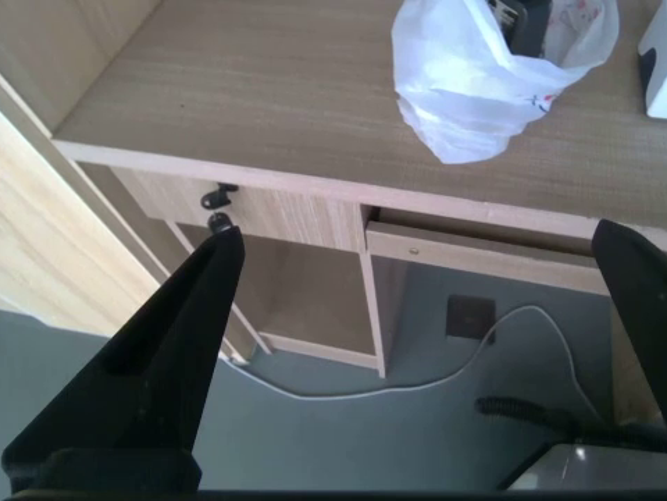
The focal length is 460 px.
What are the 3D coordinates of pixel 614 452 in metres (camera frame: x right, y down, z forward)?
(0.548, 0.394, 0.818)

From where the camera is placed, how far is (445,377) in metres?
1.022

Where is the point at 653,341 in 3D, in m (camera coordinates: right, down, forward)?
(0.071, 0.020, 0.092)

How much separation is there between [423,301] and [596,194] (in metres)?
0.772

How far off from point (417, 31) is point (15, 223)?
60.6 cm

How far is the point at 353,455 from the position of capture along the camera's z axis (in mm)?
968

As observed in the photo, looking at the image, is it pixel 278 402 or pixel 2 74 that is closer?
pixel 2 74

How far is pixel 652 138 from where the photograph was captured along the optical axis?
1.341 feet

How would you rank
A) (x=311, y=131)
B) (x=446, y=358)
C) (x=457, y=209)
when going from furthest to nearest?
(x=446, y=358), (x=311, y=131), (x=457, y=209)

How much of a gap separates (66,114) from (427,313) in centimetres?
85.6

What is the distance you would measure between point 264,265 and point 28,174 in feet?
1.655

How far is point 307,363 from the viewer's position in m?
1.090

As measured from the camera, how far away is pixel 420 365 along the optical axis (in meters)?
1.048

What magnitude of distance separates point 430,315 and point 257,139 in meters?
0.773

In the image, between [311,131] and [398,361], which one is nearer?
[311,131]

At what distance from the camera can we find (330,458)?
38.31 inches

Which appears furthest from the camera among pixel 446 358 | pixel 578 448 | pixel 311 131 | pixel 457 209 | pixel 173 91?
pixel 446 358

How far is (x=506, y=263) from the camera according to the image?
0.503m

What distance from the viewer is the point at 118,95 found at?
0.527m

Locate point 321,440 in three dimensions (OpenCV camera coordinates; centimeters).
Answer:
(-2.3, 42.1, 99.5)

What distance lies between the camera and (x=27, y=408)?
1.175 m

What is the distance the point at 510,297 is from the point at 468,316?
0.406 ft

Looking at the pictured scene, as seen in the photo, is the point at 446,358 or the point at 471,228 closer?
the point at 471,228
